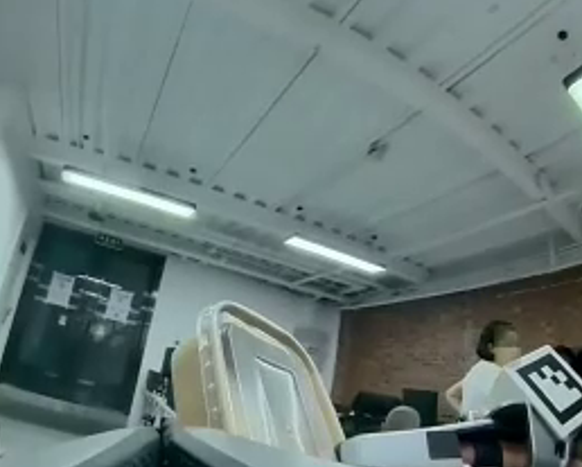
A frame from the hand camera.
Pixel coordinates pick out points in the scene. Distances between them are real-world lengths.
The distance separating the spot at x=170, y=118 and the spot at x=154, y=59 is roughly 60.3 cm.
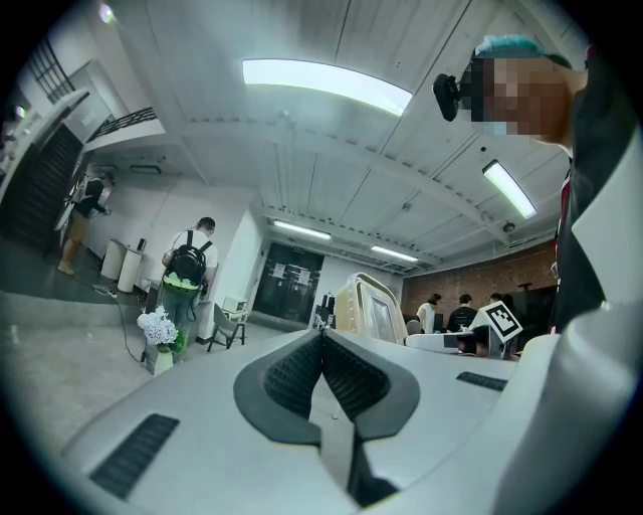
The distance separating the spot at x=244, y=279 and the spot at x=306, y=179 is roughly 268.7 cm.
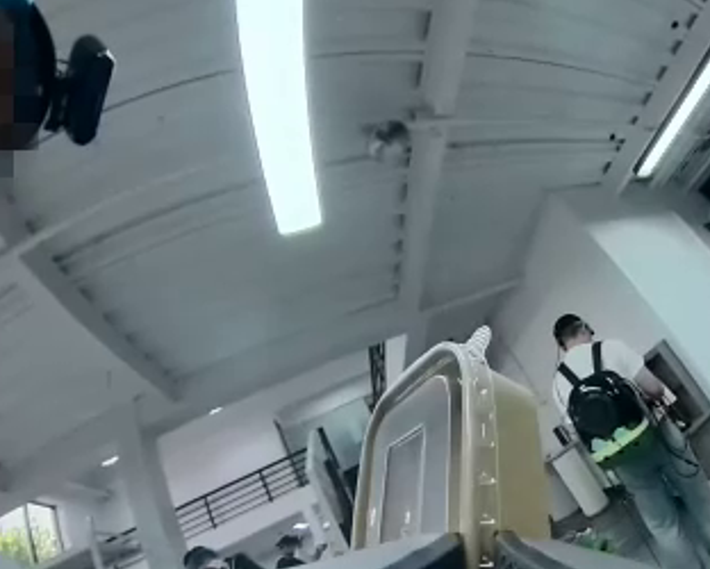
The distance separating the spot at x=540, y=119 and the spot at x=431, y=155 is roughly 91.1 cm.
